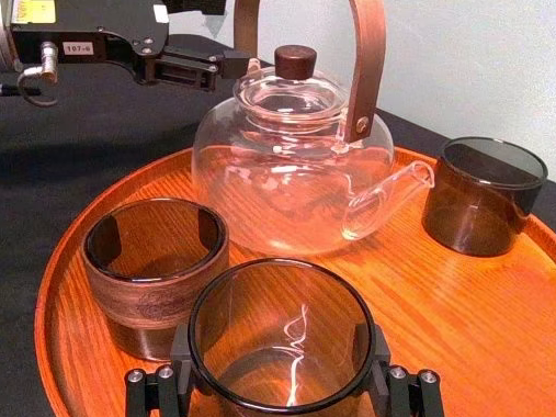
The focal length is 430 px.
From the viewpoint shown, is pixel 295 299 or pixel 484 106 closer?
pixel 295 299

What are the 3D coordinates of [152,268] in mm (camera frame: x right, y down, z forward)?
(-75, 36, 257)

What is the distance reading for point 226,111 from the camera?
286 millimetres

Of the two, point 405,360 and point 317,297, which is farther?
point 405,360

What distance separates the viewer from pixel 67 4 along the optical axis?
0.280m

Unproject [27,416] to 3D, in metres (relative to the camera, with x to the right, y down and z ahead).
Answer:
(-0.118, 0.098, 0.197)

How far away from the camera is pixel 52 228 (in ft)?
1.028

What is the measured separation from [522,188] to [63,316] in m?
0.283

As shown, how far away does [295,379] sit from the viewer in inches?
7.65

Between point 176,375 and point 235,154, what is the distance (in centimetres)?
14.7

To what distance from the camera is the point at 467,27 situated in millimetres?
429

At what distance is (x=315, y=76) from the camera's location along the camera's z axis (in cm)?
28.2

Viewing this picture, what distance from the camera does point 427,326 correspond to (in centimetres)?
25.0

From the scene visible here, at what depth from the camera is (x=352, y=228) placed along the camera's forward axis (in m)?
0.269

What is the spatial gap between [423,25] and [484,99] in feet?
0.336

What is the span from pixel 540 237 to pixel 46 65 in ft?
1.147

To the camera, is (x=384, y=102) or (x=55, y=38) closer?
(x=55, y=38)

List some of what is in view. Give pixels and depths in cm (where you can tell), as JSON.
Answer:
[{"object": "tray", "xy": [524, 302], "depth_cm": 26.9}, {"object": "glass", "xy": [282, 327]}]
